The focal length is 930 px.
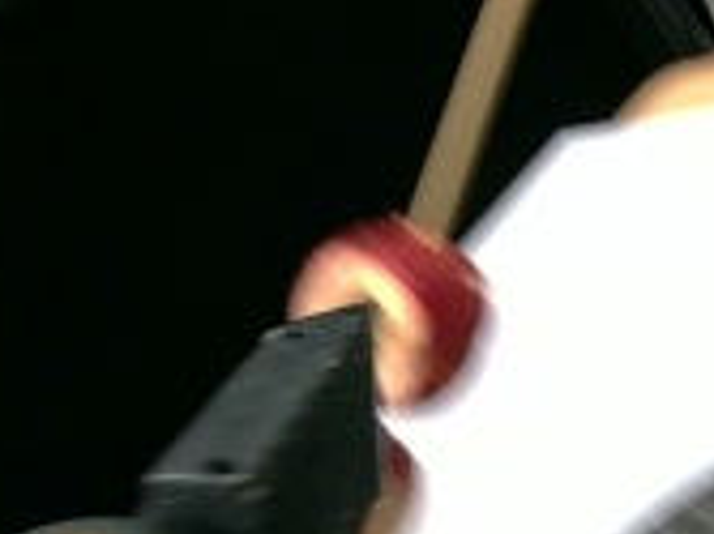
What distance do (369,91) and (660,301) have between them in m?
1.113

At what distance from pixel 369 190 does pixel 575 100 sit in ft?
1.380

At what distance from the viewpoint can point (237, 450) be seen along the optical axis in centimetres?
7.6

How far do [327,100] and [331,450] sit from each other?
4.525 feet

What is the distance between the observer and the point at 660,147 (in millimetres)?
526

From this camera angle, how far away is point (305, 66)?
1.425 metres

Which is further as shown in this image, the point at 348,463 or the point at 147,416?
the point at 147,416

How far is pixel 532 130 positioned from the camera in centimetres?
157.2

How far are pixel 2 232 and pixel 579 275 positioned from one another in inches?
37.76

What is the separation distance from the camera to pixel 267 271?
1.403m

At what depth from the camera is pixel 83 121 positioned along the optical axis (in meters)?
1.302

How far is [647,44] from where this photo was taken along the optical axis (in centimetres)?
155.5

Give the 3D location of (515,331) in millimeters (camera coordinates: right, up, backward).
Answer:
(83, -33, -479)

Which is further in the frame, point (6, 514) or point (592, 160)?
point (6, 514)

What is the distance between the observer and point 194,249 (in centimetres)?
136.3

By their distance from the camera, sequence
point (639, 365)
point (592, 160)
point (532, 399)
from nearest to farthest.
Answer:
1. point (639, 365)
2. point (532, 399)
3. point (592, 160)

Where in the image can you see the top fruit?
(399,292)

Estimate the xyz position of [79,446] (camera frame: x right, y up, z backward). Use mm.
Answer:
(-347, -234, -1300)
